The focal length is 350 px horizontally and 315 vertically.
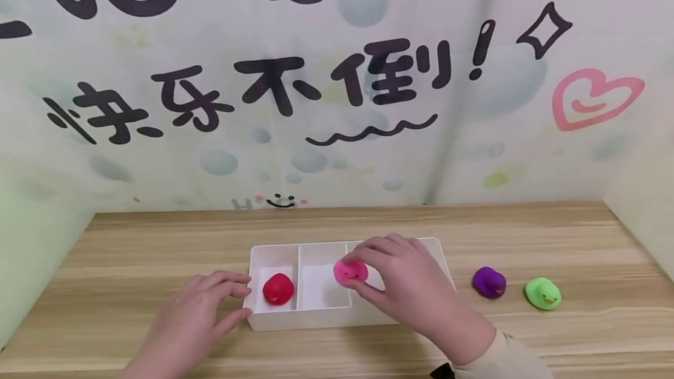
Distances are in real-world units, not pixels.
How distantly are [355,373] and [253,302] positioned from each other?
18.7 centimetres

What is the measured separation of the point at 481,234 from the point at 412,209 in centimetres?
13.3

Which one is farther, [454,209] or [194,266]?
[454,209]

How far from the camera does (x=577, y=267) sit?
1.994 feet

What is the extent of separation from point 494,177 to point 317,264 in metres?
0.374

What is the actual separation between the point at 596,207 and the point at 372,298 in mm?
549

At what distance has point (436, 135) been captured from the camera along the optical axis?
1.831 ft

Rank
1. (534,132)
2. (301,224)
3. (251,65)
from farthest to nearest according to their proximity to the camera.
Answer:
(301,224) → (534,132) → (251,65)

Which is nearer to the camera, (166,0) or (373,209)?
(166,0)

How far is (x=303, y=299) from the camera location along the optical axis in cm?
56.0

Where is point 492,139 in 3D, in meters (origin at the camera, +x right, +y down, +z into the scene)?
(0.261, -0.092, 0.590)

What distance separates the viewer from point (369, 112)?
0.508 m

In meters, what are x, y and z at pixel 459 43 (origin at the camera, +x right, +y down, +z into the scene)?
(0.154, -0.204, 0.436)

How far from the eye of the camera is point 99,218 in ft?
2.268

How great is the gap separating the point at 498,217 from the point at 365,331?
1.180 feet

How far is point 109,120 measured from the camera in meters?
0.487

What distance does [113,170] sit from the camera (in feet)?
1.911

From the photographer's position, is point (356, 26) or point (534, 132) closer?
point (356, 26)

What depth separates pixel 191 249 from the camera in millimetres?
628

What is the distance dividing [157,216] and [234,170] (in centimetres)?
22.5

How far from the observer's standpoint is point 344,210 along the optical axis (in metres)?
0.704

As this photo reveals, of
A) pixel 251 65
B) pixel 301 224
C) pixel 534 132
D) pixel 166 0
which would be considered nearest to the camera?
pixel 166 0

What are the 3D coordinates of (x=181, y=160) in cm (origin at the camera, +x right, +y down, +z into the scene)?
(-25.2, -5.3, 56.8)
